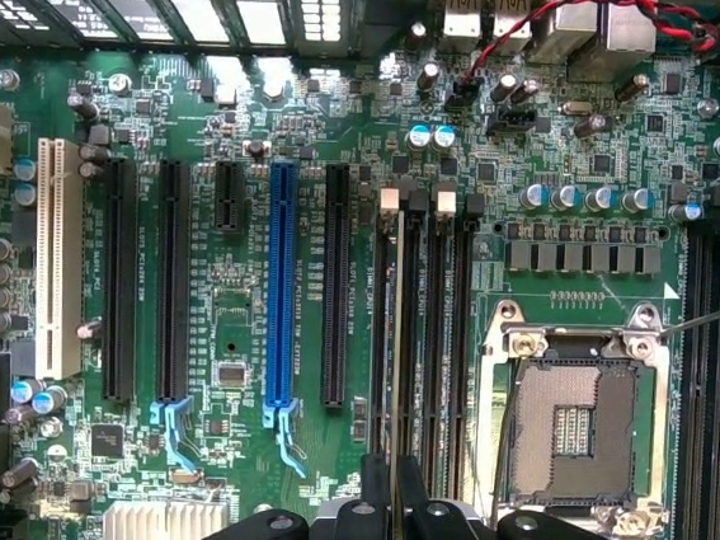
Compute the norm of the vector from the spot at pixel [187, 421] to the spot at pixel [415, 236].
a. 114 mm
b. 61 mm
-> a.
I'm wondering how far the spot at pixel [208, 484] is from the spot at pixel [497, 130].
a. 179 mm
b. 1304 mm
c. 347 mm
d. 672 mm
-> a.
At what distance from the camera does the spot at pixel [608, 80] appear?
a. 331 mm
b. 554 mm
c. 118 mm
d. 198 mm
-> d.
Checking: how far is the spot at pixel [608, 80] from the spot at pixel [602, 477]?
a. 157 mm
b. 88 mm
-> a.
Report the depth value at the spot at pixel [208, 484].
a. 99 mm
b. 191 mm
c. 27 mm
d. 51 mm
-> b.
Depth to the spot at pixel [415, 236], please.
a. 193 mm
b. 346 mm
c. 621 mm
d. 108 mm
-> a.
